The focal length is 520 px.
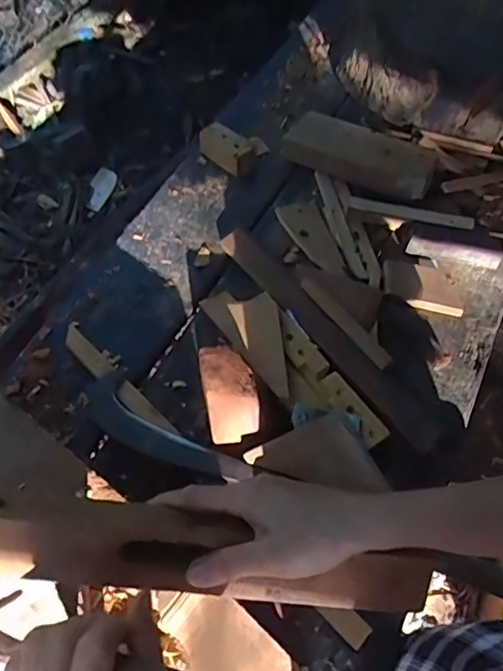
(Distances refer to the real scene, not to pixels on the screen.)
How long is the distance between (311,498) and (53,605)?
0.716 feet

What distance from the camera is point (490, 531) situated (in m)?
0.336

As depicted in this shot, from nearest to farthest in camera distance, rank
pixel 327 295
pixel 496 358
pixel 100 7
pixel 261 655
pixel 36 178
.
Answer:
pixel 261 655
pixel 327 295
pixel 496 358
pixel 36 178
pixel 100 7

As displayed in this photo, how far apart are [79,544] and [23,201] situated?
1.559 metres

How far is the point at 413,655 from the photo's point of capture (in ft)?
1.802

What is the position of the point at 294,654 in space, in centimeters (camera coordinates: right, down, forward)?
(5.0, 36.7, 60.0)

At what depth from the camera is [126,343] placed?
2.642 ft

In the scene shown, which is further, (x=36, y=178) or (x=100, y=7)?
(x=100, y=7)

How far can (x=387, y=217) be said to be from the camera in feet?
3.043

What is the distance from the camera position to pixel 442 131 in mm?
1015

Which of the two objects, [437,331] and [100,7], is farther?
[100,7]

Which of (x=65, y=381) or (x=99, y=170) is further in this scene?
(x=99, y=170)

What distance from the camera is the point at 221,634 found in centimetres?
52.0

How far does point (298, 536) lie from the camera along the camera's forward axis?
0.346 metres

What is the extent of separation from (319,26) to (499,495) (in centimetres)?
130.5

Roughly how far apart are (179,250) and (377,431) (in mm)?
457

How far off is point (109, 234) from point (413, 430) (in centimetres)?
63.4

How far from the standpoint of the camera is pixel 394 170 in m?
0.966

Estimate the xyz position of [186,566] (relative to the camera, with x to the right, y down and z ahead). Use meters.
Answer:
(-0.046, 0.163, 0.368)

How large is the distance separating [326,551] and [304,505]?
0.111 ft

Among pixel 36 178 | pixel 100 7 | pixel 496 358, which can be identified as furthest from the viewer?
pixel 100 7

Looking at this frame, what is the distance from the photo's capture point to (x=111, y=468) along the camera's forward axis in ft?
2.299

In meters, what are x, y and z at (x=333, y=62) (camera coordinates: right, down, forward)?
(0.196, -0.656, 1.256)
